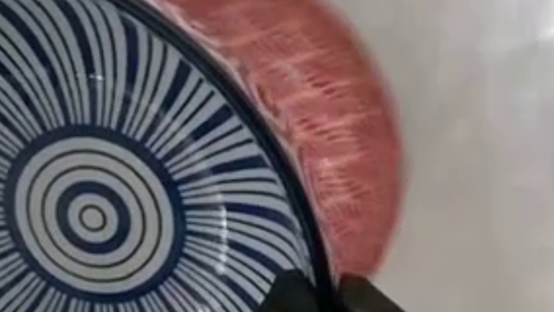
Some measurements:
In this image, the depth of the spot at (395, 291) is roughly 0.226 metres.
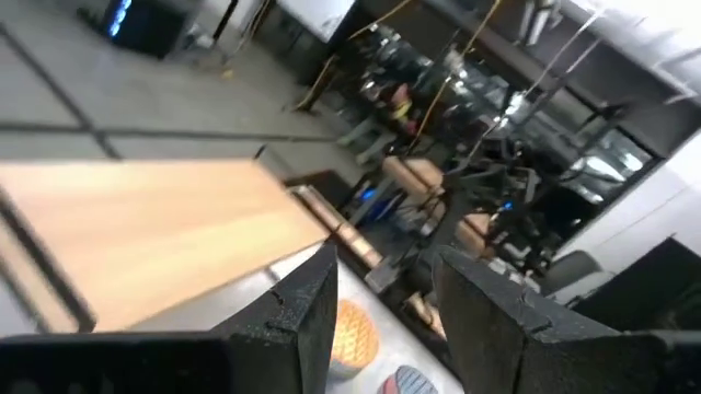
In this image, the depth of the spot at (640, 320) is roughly 3.248 metres.
